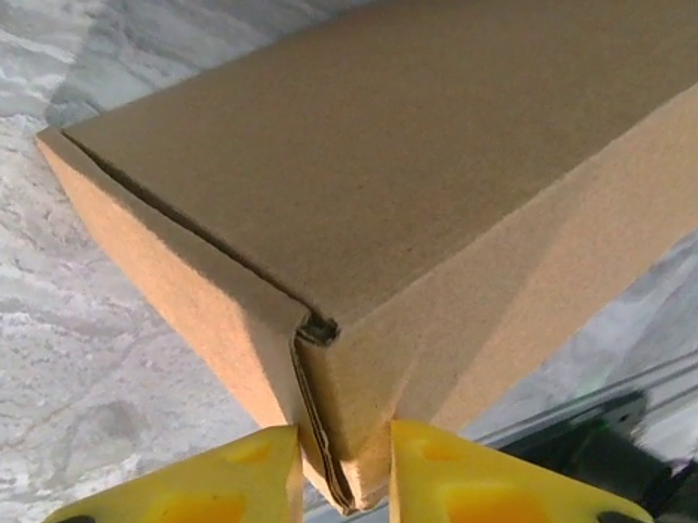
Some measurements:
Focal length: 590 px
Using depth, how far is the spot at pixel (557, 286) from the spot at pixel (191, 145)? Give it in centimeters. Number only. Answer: 8.8
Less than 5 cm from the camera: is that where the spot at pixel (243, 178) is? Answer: No.
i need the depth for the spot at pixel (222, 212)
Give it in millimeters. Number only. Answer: 106
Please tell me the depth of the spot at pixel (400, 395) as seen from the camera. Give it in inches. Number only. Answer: 3.7
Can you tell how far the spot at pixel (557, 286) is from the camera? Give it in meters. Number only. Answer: 0.116
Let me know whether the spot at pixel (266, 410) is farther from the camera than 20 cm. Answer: No.
